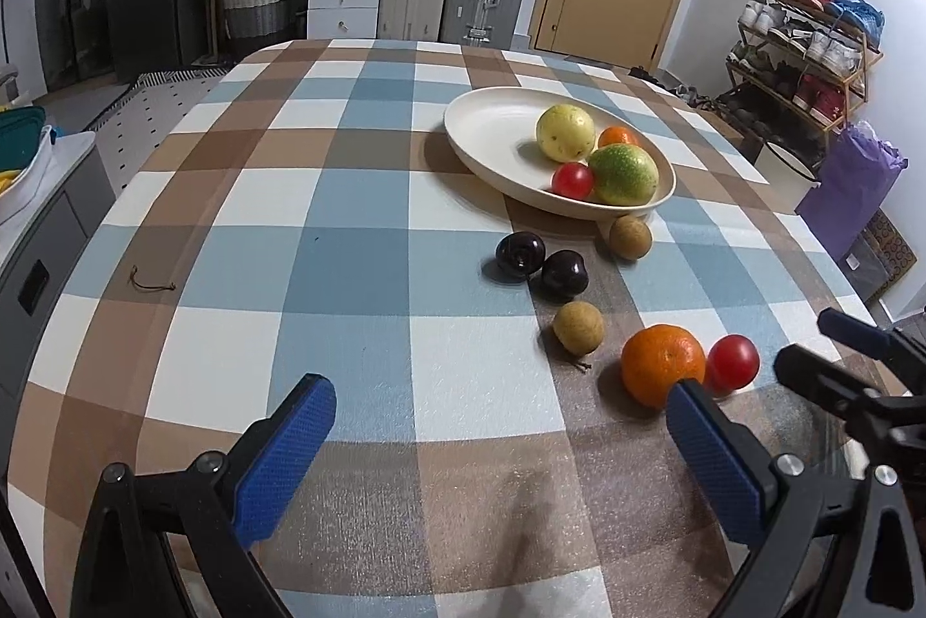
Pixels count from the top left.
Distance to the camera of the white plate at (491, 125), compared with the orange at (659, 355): farther.
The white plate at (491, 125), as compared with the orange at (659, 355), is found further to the left in the image.
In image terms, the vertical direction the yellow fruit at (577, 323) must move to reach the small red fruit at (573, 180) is up.
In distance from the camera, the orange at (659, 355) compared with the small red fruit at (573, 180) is closer.
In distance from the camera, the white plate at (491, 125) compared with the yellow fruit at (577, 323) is farther.
